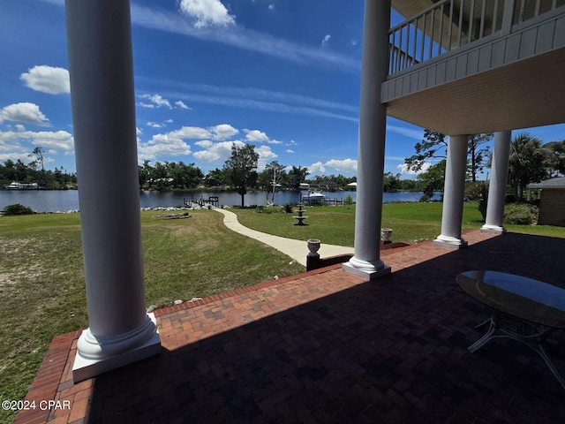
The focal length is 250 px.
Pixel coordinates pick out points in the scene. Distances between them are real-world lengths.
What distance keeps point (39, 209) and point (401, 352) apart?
4240 centimetres

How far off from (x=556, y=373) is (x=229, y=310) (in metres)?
3.42

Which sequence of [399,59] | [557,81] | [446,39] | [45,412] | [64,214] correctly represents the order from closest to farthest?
[45,412] → [557,81] → [399,59] → [446,39] → [64,214]

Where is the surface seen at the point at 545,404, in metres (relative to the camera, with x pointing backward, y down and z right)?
(-2.05, 1.55, 2.13)

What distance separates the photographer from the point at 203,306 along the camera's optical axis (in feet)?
12.1

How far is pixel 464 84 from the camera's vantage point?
3.64 metres

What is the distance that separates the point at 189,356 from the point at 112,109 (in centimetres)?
248

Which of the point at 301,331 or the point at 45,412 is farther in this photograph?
the point at 301,331

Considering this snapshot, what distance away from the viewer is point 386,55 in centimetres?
429

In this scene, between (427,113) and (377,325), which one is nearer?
(377,325)

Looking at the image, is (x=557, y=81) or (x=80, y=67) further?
(x=557, y=81)

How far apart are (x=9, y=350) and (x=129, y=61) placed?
3869 mm

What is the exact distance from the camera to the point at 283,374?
7.88ft

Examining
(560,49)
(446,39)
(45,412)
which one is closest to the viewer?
(45,412)

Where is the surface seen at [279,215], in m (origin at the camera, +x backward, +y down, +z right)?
(-18.41, 0.29, -0.22)

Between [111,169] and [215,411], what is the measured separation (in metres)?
2.19

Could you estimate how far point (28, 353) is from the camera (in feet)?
10.4

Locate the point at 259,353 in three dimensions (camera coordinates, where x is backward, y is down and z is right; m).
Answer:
(-2.69, 1.50, -0.24)

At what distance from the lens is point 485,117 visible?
5266 millimetres

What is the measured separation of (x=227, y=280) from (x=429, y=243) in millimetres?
6035

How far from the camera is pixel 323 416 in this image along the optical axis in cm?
196

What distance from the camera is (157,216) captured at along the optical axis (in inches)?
756

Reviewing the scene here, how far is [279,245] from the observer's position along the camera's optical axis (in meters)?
9.35
